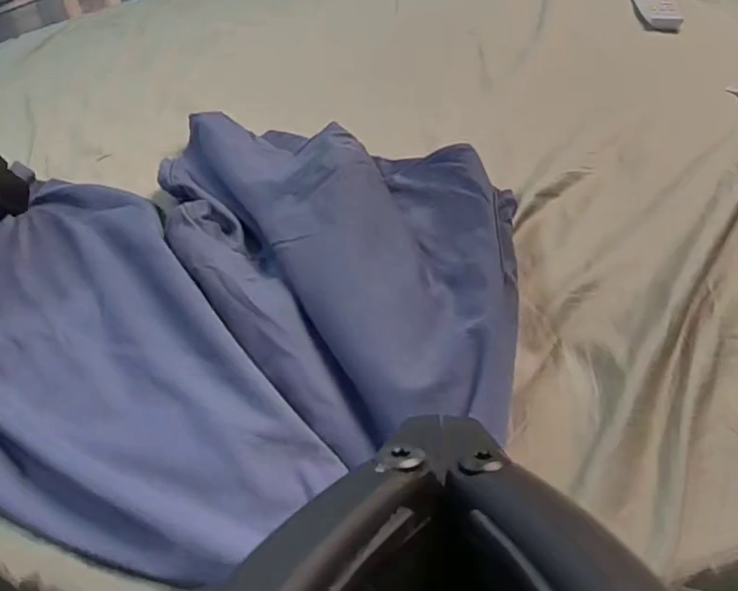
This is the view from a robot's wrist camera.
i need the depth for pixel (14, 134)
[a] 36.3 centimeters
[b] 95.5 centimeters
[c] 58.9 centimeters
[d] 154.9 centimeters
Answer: c
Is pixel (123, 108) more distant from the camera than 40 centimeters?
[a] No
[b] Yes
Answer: b
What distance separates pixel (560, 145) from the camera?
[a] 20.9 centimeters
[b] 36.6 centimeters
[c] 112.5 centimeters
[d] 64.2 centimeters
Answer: b
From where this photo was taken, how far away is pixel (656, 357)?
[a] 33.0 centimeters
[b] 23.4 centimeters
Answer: b
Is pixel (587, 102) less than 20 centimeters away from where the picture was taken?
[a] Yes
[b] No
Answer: b
